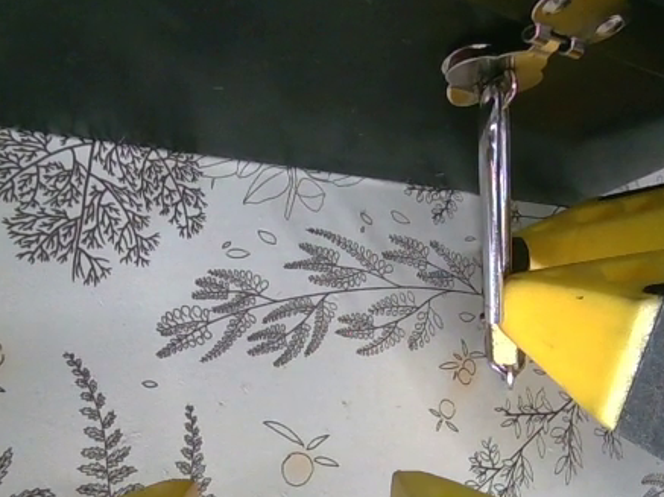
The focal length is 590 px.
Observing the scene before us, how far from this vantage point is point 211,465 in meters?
0.126

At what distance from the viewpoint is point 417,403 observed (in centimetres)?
16.4

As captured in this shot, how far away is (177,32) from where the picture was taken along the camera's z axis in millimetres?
105

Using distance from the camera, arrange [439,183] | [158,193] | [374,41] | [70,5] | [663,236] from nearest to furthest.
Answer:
[70,5] → [374,41] → [158,193] → [663,236] → [439,183]

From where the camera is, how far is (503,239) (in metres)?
0.150

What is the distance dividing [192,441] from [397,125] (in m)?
0.091

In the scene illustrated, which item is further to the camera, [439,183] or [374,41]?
[439,183]

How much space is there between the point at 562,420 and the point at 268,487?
110mm

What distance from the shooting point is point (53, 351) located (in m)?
0.116

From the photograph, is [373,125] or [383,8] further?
[373,125]

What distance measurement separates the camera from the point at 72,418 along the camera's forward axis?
11.3cm

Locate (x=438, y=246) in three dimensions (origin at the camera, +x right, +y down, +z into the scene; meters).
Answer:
(0.033, 0.000, 0.189)

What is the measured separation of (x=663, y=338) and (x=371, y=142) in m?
0.081

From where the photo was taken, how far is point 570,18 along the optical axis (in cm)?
11.9

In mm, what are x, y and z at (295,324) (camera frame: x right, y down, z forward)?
(-9, 19, 150)

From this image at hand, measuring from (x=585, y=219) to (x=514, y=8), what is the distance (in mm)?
85

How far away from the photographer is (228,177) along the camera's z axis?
0.503ft
